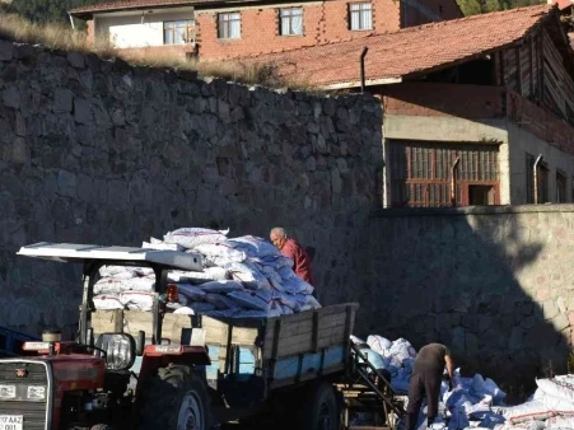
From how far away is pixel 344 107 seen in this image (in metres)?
19.8

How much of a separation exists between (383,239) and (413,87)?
27.0 feet

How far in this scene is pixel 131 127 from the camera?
15543mm

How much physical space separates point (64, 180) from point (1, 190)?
949mm

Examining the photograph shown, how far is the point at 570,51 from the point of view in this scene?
33428 mm

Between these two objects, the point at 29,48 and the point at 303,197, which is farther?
the point at 303,197

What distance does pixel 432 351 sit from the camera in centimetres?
1364

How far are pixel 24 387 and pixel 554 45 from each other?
25743 mm

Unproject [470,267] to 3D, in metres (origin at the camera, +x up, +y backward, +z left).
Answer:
(-0.77, -19.77, -2.69)

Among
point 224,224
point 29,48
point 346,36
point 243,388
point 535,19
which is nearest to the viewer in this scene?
point 243,388

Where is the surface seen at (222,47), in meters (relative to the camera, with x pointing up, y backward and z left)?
(6.41, -51.82, 2.48)

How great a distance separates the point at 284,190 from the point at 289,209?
0.28 metres

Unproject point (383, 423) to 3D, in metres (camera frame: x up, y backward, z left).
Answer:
(-2.22, -14.37, -1.03)

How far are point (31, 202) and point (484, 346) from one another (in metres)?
8.06

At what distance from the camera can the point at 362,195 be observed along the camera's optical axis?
2030cm

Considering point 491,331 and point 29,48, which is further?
point 491,331

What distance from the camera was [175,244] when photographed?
12.1m

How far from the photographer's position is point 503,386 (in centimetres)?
1904

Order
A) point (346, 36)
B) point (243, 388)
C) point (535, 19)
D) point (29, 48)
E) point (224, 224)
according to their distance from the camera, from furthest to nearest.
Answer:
point (346, 36)
point (535, 19)
point (224, 224)
point (29, 48)
point (243, 388)

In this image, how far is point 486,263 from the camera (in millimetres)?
19670

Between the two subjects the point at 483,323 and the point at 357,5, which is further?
the point at 357,5

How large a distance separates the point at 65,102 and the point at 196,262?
452cm

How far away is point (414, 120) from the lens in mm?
27650
